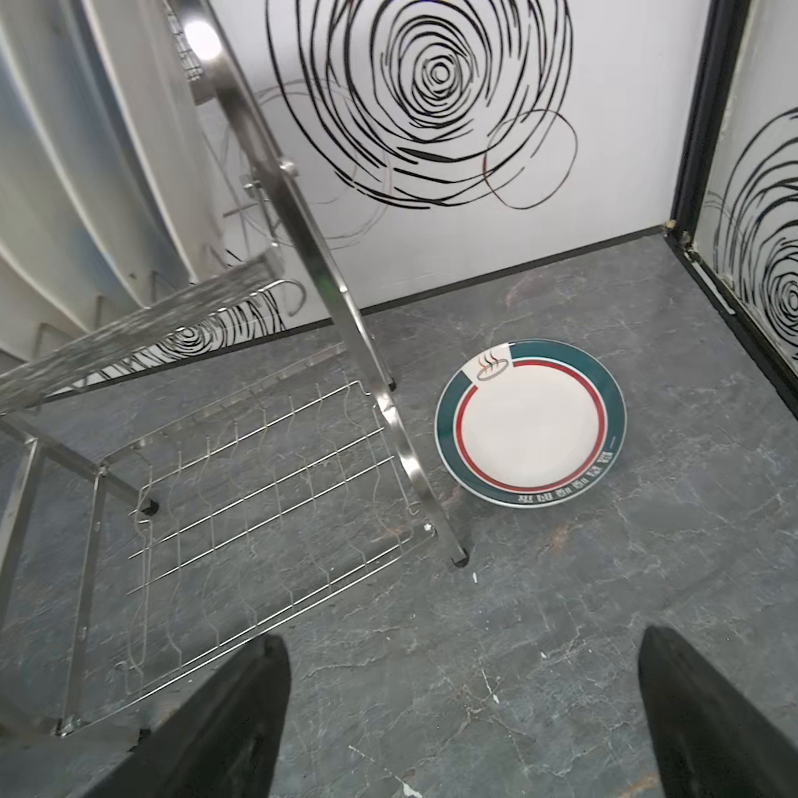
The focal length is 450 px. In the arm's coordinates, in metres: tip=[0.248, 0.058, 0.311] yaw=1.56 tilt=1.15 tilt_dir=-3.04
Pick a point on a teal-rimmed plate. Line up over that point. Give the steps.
Teal-rimmed plate: at (532, 413)
Where the gripper would land: (553, 734)
Gap right in the image ≈ 0.013 m (measured parallel to the ground, though from here the point appears left of the landing spot)
Gap up in the image ≈ 0.268 m
Image right, in the arm's axes = (cos(yaw), sin(yaw)) = (cos(1.56), sin(1.56)) = (0.011, 1.000)
Image up, in the arm's axes = (-sin(yaw), cos(yaw)) = (-1.000, 0.011)
Move = gap right × image right + gap up × image up = 0.013 × (0.011, 1.000) + 0.268 × (-1.000, 0.011) = (-0.268, 0.016) m
Target = tip + move = (0.248, 0.058) + (-0.268, 0.016) = (-0.020, 0.074) m
Distance to move = √((-0.268)² + 0.016²) = 0.268 m
Lined up before the move (within 0.02 m)? 0.268 ≥ 0.02, so no
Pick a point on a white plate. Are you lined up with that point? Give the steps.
White plate: at (18, 175)
Where the gripper would land: (553, 734)
Gap right in the image ≈ -0.135 m
Gap up in the image ≈ 0.129 m
Image right, in the arm's axes = (cos(yaw), sin(yaw)) = (cos(1.56), sin(1.56)) = (0.011, 1.000)
Image up, in the arm's axes = (-sin(yaw), cos(yaw)) = (-1.000, 0.011)
Move = gap right × image right + gap up × image up = -0.135 × (0.011, 1.000) + 0.129 × (-1.000, 0.011) = (-0.130, -0.134) m
Target = tip + move = (0.248, 0.058) + (-0.130, -0.134) = (0.118, -0.076) m
Distance to move = √((-0.130)² + (-0.134)²) = 0.187 m
Lined up (within 0.02 m)? 0.187 ≥ 0.02, so no
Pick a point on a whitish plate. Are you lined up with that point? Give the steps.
Whitish plate: at (44, 37)
Where the gripper would land: (553, 734)
Gap right in the image ≈ -0.108 m
Gap up in the image ≈ 0.148 m
Image right, in the arm's axes = (cos(yaw), sin(yaw)) = (cos(1.56), sin(1.56)) = (0.011, 1.000)
Image up, in the arm's axes = (-sin(yaw), cos(yaw)) = (-1.000, 0.011)
Move = gap right × image right + gap up × image up = -0.108 × (0.011, 1.000) + 0.148 × (-1.000, 0.011) = (-0.149, -0.106) m
Target = tip + move = (0.248, 0.058) + (-0.149, -0.106) = (0.099, -0.048) m
Distance to move = √((-0.149)² + (-0.106)²) = 0.183 m
Lined up (within 0.02 m)? 0.183 ≥ 0.02, so no
